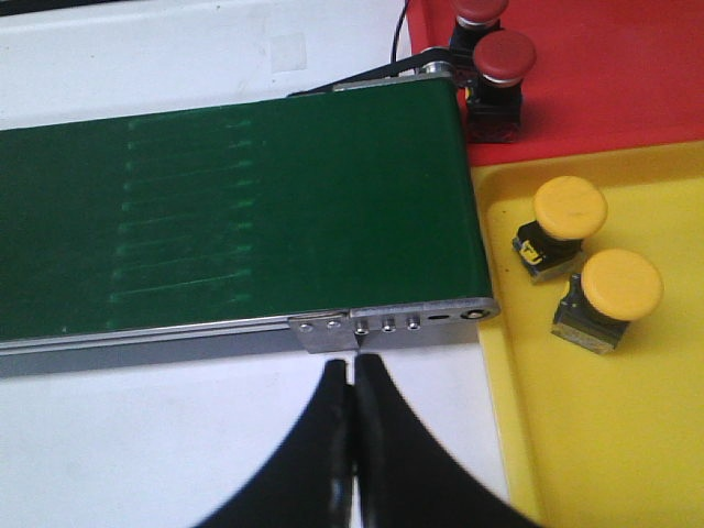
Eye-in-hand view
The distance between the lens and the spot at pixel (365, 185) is 320mm.
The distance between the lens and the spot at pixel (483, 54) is 337mm.
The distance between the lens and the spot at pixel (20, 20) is 511mm.
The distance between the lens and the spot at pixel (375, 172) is 323mm.
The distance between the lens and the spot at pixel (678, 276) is 345mm.
